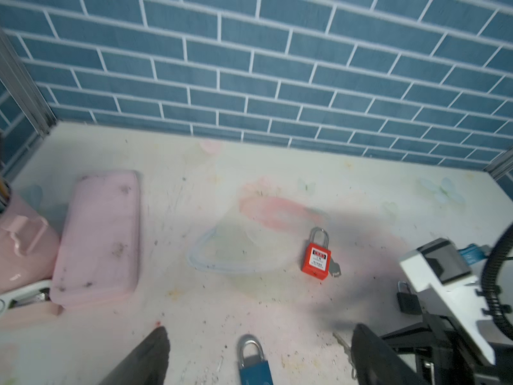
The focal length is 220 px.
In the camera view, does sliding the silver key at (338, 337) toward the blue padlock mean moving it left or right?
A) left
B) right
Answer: A
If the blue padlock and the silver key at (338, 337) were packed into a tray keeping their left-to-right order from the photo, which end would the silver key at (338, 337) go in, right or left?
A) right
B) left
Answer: A
